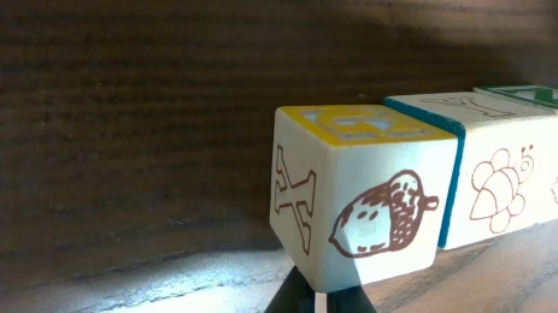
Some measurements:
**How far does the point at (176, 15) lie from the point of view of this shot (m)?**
0.077 meters

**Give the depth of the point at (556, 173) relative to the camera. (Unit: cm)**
8.8 centimeters

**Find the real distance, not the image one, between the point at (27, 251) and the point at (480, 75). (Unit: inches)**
4.7 inches

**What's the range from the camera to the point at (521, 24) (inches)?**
4.2 inches

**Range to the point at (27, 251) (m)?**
0.084 meters

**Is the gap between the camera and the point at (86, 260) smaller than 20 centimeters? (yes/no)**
Yes

